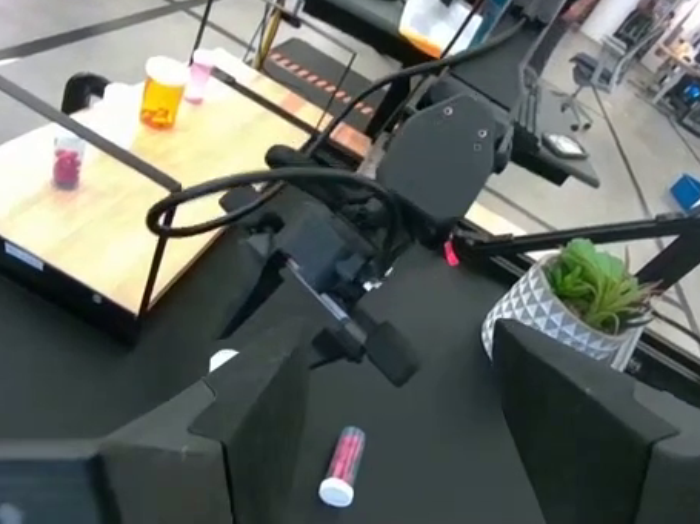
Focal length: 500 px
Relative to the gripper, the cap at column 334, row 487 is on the left.
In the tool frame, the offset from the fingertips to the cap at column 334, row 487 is 0.029 m to the left, 0.252 m down and 0.206 m forward.
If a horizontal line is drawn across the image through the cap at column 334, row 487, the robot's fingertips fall above it.
